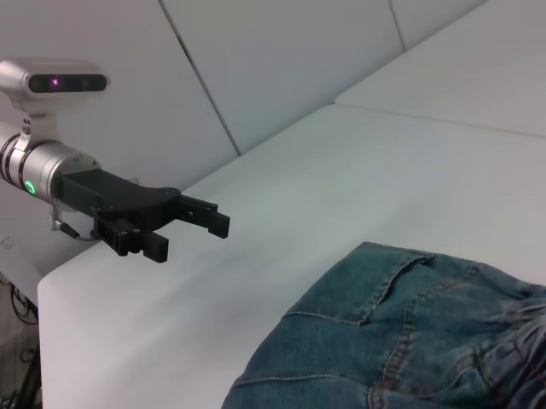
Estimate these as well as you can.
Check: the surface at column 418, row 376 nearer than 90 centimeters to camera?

yes

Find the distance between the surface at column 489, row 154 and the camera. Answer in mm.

579 millimeters

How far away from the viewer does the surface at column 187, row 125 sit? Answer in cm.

87.5 centimeters

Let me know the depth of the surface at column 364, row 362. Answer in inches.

15.5 inches

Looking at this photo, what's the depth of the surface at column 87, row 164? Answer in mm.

486 millimeters

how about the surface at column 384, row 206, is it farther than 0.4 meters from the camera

yes

